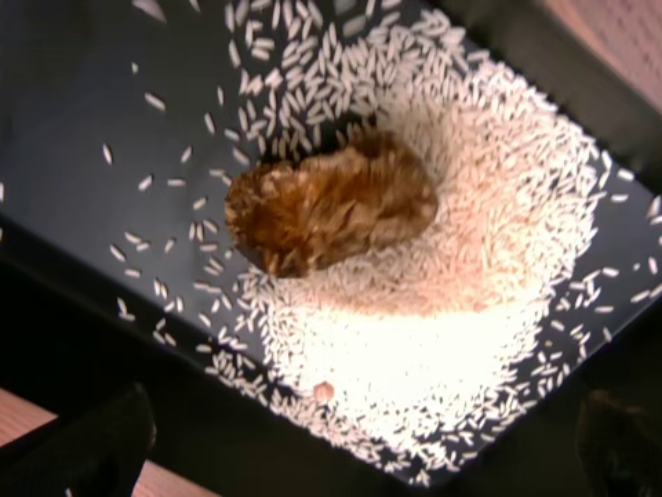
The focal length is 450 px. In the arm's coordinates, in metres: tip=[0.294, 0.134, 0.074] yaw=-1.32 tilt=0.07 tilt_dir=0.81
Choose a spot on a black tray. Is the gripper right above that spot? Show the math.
Black tray: pixel (48, 101)
Spot straight below the gripper: (372, 264)
Offset right in the picture: about -0.109 m
Offset up in the picture: about 0.056 m
Picture right, in the arm's axes = (cos(yaw), sin(yaw)) = (cos(-1.32), sin(-1.32)) = (0.248, -0.969)
Picture up, in the arm's axes = (-sin(yaw), cos(yaw)) = (0.969, 0.248)
Move = offset right * picture right + offset up * picture up = -0.109 * (0.248, -0.969) + 0.056 * (0.969, 0.248) = (0.027, 0.120) m
New position = tip + move = (0.294, 0.134) + (0.027, 0.120) = (0.321, 0.254) m
Distance to move = sqrt(0.027^2 + 0.120^2) = 0.123 m
Lined up (within 0.02 m)? 0.123 >= 0.02, so no
